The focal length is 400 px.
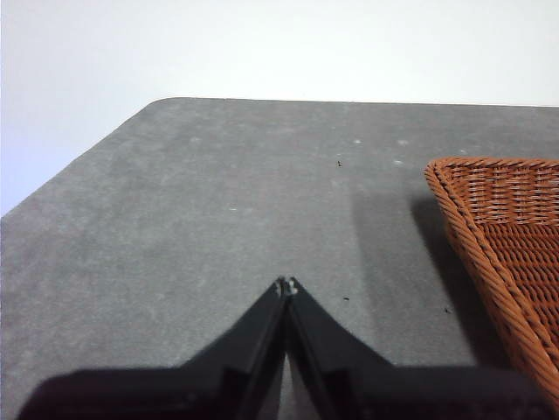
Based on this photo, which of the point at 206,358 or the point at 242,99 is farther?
the point at 242,99

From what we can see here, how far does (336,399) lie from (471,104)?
775 mm

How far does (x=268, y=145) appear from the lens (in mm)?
558

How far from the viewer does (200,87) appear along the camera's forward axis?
73.5cm

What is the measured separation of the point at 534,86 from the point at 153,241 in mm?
707

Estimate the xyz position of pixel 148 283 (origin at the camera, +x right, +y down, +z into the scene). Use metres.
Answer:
(-0.109, 0.058, 0.314)

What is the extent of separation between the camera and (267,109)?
0.706 m

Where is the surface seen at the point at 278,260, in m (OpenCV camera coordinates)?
(-0.007, 0.043, 0.341)

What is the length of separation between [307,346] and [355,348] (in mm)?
10

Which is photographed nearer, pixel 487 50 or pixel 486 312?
pixel 486 312

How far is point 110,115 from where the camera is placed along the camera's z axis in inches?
30.25

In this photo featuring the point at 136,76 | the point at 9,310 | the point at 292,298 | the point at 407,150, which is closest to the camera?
the point at 292,298

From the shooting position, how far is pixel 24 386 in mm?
237

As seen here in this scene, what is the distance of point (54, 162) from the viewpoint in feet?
2.682

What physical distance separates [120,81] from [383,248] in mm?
609

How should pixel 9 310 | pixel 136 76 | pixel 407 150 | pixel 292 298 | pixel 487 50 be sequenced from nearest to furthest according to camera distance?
pixel 292 298 → pixel 9 310 → pixel 407 150 → pixel 487 50 → pixel 136 76

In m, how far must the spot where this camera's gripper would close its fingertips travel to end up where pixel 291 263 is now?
0.205

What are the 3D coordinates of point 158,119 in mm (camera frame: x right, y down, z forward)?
(-212, -152, 662)

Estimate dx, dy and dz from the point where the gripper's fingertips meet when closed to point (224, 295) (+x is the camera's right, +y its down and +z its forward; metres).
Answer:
(-0.047, 0.038, 0.171)

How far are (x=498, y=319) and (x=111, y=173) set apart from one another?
1.407 ft

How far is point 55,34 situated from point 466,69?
725 millimetres

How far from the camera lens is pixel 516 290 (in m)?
0.219

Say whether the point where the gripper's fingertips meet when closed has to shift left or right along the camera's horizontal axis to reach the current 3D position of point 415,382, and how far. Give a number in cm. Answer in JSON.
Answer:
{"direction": "right", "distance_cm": 1.8}

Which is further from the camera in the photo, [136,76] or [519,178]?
[136,76]

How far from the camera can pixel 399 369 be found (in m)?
0.057

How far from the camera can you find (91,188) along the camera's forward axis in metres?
0.447

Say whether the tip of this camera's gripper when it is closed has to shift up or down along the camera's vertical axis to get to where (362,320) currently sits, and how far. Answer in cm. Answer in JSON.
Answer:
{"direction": "down", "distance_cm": 5.2}
